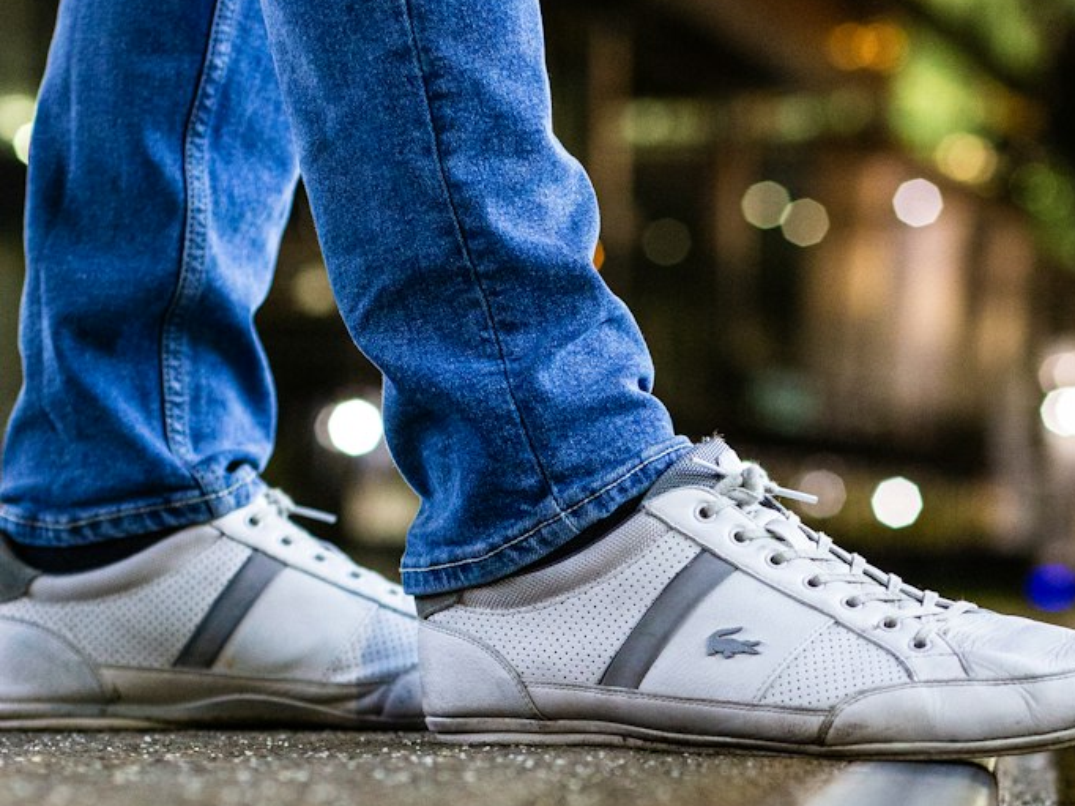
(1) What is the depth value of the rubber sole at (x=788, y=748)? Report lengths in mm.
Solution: 1147mm
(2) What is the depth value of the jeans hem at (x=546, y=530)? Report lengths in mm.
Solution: 1166mm
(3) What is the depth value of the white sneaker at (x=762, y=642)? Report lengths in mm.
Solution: 1157mm
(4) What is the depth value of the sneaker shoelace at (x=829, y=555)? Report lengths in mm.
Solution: 1206mm
